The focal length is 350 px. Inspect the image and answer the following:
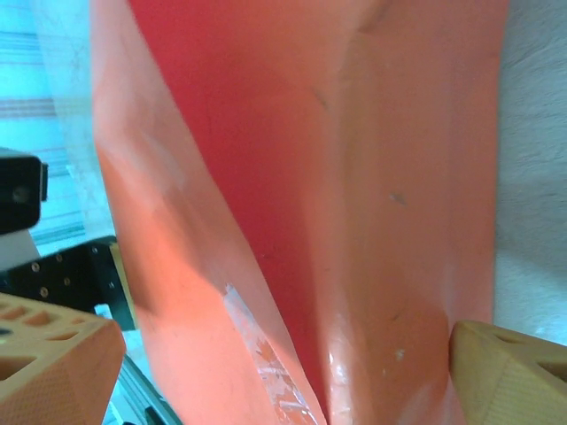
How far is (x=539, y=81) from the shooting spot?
9.2 centimetres

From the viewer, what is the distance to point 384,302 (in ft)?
0.269

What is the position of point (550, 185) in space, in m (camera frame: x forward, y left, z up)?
(0.096, -0.075, 0.007)

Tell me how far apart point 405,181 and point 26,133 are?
0.699 metres

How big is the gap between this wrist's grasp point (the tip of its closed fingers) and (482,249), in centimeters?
6.5

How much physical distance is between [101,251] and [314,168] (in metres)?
0.192

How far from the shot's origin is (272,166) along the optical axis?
0.079 m

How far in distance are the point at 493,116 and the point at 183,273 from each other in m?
0.105

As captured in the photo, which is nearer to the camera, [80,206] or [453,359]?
[453,359]

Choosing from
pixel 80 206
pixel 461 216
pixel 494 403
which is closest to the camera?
pixel 494 403

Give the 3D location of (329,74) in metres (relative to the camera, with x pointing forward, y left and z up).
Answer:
(0.074, -0.010, 0.029)

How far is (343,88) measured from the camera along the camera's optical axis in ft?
0.243

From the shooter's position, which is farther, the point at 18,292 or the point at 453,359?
the point at 18,292

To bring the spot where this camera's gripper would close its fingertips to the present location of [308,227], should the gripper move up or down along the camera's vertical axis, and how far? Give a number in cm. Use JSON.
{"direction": "up", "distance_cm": 3.0}

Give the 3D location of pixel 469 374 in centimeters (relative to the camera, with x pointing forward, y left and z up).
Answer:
(8.4, -4.6, -4.0)

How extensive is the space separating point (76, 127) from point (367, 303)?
1.760ft

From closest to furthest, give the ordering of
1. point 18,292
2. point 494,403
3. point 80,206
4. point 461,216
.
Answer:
point 494,403, point 461,216, point 18,292, point 80,206

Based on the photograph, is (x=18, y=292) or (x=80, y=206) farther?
(x=80, y=206)

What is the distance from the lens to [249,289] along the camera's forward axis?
0.290 ft

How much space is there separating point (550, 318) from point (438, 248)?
0.048 metres

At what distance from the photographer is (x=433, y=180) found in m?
0.087

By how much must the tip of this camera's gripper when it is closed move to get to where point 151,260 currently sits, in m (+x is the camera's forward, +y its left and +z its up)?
(0.037, 0.050, 0.015)

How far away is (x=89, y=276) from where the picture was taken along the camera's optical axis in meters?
0.224

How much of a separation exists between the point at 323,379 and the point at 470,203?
0.205ft

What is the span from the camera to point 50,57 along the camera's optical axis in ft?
1.700

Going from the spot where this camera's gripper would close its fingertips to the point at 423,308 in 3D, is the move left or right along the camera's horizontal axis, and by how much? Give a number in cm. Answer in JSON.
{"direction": "right", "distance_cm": 3.5}

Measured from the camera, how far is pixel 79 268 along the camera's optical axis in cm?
21.7
